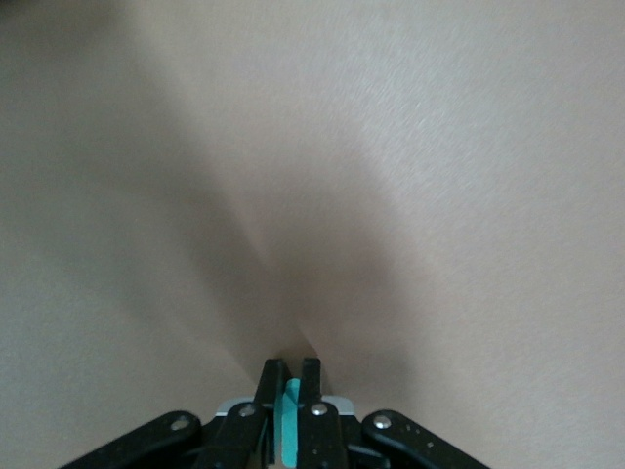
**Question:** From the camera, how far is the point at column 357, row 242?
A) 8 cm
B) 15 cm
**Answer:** B)

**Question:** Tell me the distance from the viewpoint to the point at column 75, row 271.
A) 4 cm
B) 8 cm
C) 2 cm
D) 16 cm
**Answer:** D)

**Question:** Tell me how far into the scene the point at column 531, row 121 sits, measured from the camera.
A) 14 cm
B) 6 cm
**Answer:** A)

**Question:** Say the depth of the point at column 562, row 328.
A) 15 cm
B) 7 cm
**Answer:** A)

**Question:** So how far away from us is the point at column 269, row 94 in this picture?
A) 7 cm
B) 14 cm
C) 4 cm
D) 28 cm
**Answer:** B)

